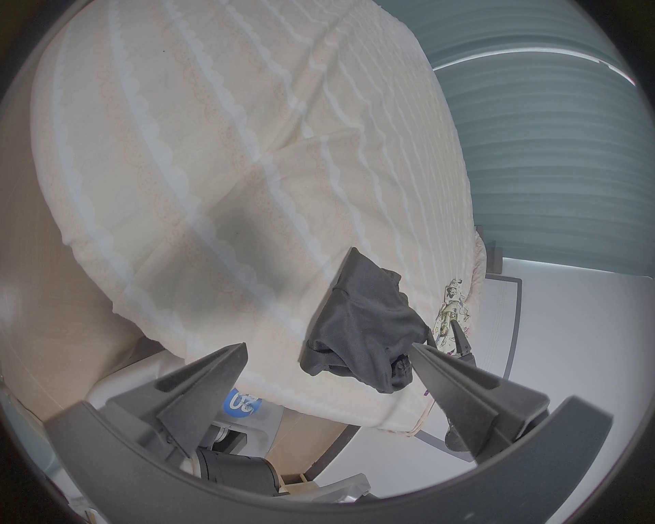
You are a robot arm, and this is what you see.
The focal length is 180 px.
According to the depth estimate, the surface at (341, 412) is 27.5 centimetres from the camera.
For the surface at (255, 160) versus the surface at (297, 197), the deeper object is the surface at (297, 197).
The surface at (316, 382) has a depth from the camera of 21.7 centimetres.
